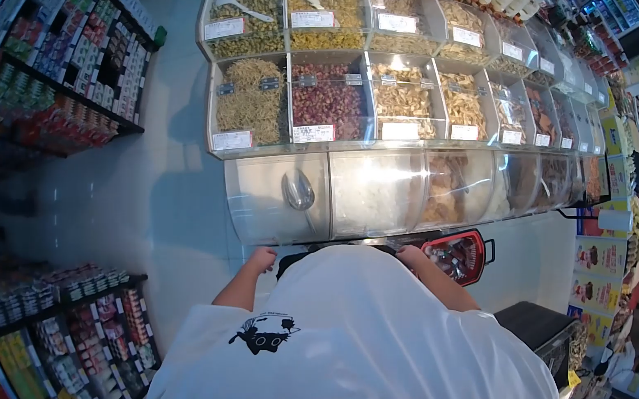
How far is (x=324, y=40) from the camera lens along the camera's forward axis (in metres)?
0.519

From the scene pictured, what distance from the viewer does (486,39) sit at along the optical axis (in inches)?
20.25

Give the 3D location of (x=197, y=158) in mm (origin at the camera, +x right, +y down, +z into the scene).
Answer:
(-860, -288, 1616)

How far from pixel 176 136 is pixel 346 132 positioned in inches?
59.99

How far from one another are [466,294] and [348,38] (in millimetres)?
626

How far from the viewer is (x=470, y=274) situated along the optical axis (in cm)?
131.0

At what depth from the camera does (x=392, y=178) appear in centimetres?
83.5

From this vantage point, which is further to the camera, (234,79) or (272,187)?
(272,187)

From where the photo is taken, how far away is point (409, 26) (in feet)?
1.519

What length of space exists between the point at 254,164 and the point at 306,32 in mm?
477

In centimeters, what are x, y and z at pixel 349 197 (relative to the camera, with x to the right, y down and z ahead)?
(10.1, -0.6, 84.7)

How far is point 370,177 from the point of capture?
842mm

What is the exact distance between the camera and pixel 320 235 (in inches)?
34.87

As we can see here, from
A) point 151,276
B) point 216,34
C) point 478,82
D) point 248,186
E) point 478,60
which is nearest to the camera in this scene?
point 216,34

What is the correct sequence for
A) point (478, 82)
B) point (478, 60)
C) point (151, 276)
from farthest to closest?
point (151, 276)
point (478, 82)
point (478, 60)

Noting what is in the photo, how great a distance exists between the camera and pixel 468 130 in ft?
1.888

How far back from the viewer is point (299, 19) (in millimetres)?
448

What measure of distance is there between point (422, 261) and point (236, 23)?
751mm

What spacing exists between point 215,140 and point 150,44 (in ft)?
6.182

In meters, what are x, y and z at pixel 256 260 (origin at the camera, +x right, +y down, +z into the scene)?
(-0.168, 0.164, 0.645)

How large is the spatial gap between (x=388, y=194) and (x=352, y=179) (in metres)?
0.139

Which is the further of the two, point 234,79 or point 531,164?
point 531,164

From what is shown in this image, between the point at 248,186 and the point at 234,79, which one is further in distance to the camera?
the point at 248,186
